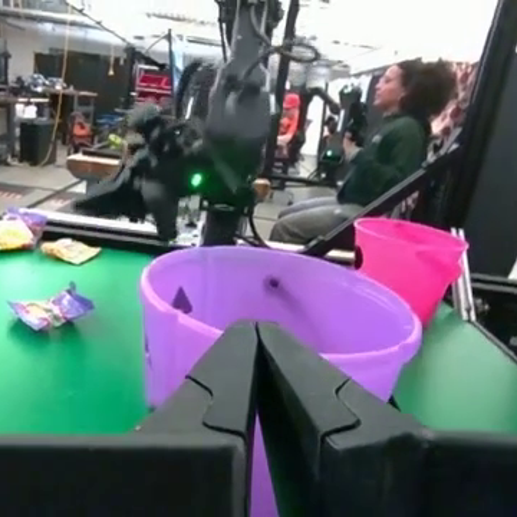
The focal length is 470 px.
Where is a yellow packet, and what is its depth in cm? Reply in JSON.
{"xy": [68, 250], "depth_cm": 70.7}
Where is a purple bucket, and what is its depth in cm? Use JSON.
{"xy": [208, 287], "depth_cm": 37.9}
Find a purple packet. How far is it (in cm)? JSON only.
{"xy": [72, 303], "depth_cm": 50.5}
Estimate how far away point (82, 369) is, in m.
0.429
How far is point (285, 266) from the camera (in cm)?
38.0
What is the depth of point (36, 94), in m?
4.555
